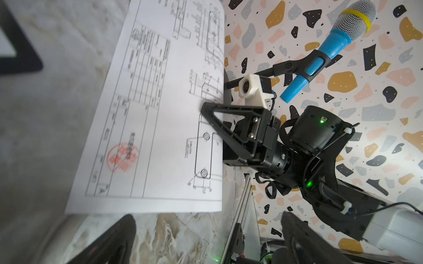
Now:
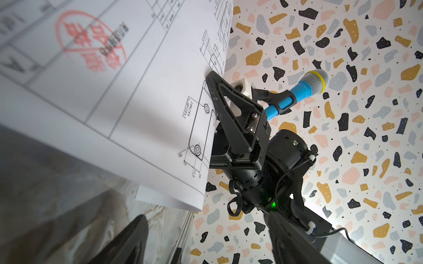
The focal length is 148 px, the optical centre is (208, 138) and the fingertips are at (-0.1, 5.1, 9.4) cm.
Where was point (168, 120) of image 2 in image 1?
[174, 166]
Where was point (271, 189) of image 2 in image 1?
[302, 173]
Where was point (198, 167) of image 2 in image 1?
[207, 184]
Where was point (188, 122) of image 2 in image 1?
[191, 158]
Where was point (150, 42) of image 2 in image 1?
[149, 130]
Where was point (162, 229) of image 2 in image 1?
[212, 215]
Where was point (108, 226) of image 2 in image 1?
[166, 227]
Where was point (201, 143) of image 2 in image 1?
[207, 166]
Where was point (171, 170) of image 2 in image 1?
[183, 196]
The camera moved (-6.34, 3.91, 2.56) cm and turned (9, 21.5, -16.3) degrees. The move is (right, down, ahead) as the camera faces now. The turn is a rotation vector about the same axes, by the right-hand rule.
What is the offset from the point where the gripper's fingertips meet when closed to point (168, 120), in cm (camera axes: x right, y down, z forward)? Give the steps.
Same point in image 1: (174, 166)
Lens distortion: small
Corrected for the turn = (174, 166) rotated by (-9, -21.5, 16.3) degrees = (91, 176)
Parallax in x = 91 − 168 = -77 px
Pixels from centre = 91 − 208 = -117 px
Depth = (focal length × move right − pixels from centre × move ahead) / parallax = (148 × (-6.34) − (-117) × 2.56) / (-77) = (-938.32 − (-299.52)) / (-77) = -638.8 / (-77) = 8.3 cm
Right of the camera = (x − centre x) × depth / focal length = (168 − 208) × 8.3 / 148 = -2.2 cm
Down from the camera = (y − centre y) × depth / focal length = (120 − 138) × 8.3 / 148 = -1.0 cm
Offset = (right, down, depth) − fingertips = (-2.2, -1.0, 8.3) − (-0.1, 5.1, 9.4) = (-2.1, -6.1, -1.1) cm
Between the fingers? no
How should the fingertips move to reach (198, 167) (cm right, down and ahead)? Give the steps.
Same point in image 1: (207, 184)
Lens distortion: small
Corrected for the turn = (207, 184) rotated by (-9, -21.5, 16.3) degrees = (128, 206)
Parallax in x = 128 − 198 = -70 px
Pixels from centre = 128 − 208 = -80 px
Depth = (focal length × move right − pixels from centre × move ahead) / parallax = (148 × (-6.34) − (-80) × 2.56) / (-70) = (-938.32 − (-204.8)) / (-70) = -733.52 / (-70) = 10.5 cm
Right of the camera ≈ -0.7 cm
Down from the camera ≈ 1.9 cm
Offset = (right, down, depth) − fingertips = (-0.7, 1.9, 10.5) − (-0.1, 5.1, 9.4) = (-0.6, -3.2, 1.1) cm
Between the fingers? no
